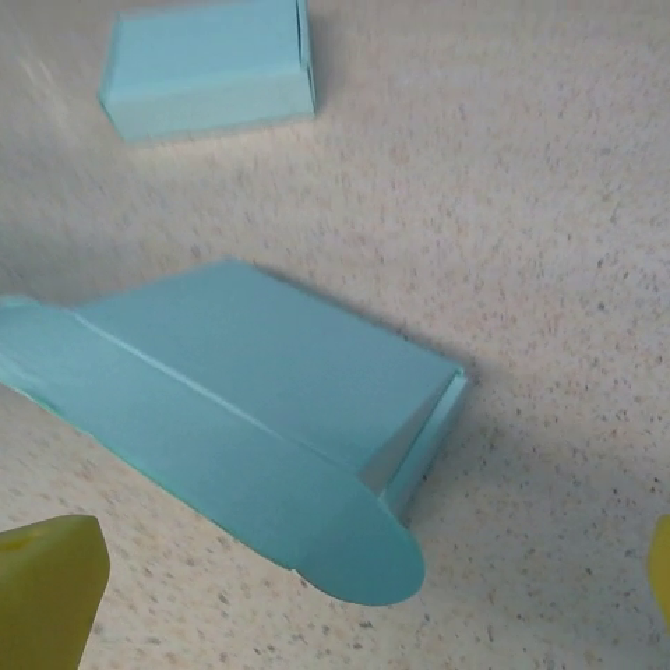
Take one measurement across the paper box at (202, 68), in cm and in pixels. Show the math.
Actual size ≈ 15.3 cm
Opposite edges: (103, 79), (310, 58)
Size in pixels = √((310 - 103)² + (79 - 58)²) = 208 px
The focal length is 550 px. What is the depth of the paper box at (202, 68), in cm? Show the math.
Depth = focal length · actual size / size in pixels = 550 · 15.3 / 208 = 40.5 cm
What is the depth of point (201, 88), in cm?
38.4
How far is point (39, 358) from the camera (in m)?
0.193
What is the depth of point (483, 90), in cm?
41.5
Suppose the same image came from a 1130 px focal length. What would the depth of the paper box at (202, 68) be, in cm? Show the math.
Depth = focal length · actual size / size in pixels = 1130 · 15.3 / 208 = 83.1 cm
